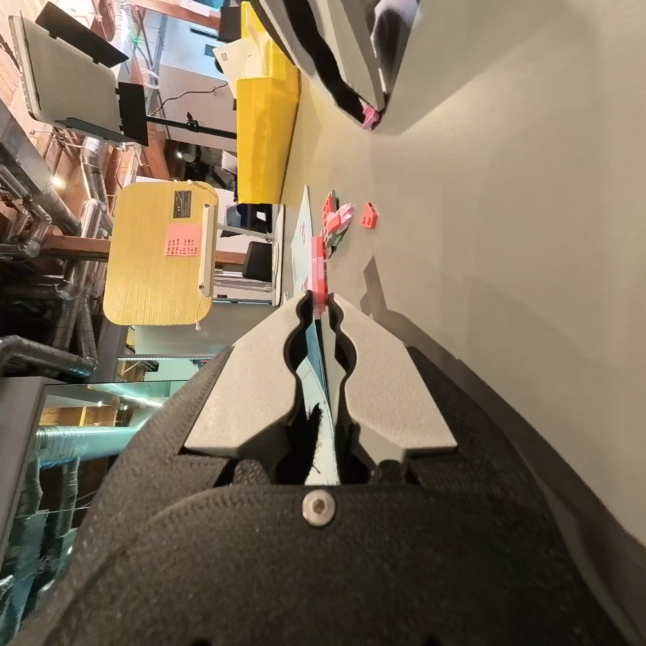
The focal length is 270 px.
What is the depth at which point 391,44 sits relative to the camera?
0.531 feet

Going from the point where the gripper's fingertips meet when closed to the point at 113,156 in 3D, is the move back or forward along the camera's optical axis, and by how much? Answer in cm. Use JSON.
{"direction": "forward", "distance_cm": 454.9}

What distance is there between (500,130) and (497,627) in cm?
12.3

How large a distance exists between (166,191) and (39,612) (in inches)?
29.96

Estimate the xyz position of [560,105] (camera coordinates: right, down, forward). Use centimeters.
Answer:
(6.3, -5.8, 7.2)

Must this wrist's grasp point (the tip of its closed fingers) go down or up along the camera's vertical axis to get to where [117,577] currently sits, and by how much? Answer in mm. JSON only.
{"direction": "down", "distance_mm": 55}

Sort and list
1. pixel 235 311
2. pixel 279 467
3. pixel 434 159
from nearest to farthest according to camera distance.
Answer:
1. pixel 434 159
2. pixel 279 467
3. pixel 235 311

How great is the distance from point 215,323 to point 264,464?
4.672m

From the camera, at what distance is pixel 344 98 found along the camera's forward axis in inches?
6.96

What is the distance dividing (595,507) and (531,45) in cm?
12.6

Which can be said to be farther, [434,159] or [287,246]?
[287,246]

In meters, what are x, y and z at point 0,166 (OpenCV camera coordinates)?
(-2.478, -1.206, 2.082)

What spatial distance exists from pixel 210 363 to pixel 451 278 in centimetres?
9.5

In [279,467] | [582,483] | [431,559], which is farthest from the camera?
[279,467]

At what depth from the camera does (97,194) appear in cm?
361.0

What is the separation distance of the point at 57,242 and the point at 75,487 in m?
2.984

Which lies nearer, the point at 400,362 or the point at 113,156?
the point at 400,362

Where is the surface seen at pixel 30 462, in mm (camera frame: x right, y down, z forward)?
(-2908, 1381, 2691)

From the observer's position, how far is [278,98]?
461 mm

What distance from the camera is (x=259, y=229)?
10.796 ft

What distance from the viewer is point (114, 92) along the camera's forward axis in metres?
0.871

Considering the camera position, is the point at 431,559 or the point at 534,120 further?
the point at 534,120

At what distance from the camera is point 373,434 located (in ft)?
0.221

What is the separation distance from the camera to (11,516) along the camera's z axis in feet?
6.730

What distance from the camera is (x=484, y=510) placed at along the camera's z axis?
0.175ft

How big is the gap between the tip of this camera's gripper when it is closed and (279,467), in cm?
16.4

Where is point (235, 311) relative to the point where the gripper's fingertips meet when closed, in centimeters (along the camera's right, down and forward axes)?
(-145.3, -17.2, 435.6)
